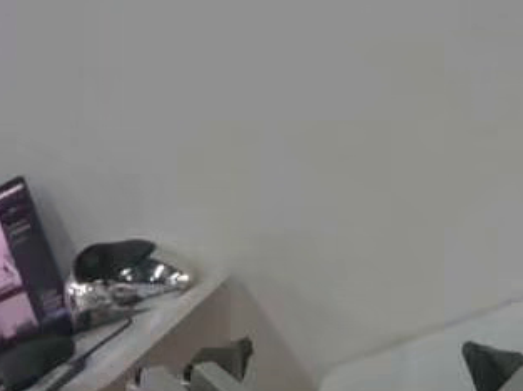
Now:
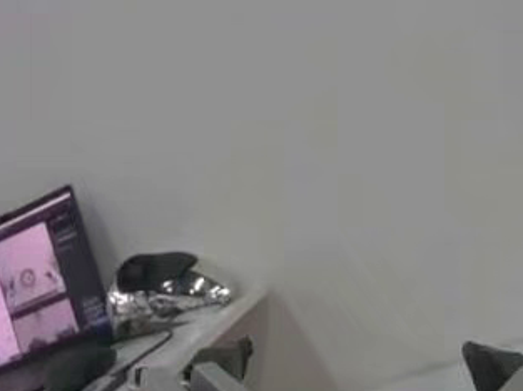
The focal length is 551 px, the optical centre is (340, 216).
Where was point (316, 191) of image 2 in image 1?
[273, 174]
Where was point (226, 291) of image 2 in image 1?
[186, 277]
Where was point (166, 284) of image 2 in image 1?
[125, 273]
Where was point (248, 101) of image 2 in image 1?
[200, 86]
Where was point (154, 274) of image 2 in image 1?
[112, 263]
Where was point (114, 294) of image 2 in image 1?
[72, 285]
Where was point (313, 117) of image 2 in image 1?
[266, 101]
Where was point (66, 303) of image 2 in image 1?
[22, 296]
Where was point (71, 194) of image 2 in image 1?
[23, 186]
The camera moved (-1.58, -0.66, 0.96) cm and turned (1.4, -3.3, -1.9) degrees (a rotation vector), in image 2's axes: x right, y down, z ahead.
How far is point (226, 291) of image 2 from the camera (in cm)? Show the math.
Same point in image 1: (186, 277)
Lens distortion: small
With the camera's turn undone = (186, 277) rotated by (-1.4, 3.3, 1.9) degrees = (217, 285)
Disparity in x = 217 - 226 = -9 px, too small to triangulate
Depth by eye ~ 77.7 cm
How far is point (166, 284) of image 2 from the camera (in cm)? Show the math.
Same point in image 1: (125, 273)
Lens distortion: small
With the camera's turn undone = (125, 273) rotated by (-1.4, 3.3, 1.9) degrees = (158, 279)
Disparity in x = 158 - 166 = -8 px, too small to triangulate
Depth by eye ~ 78.5 cm
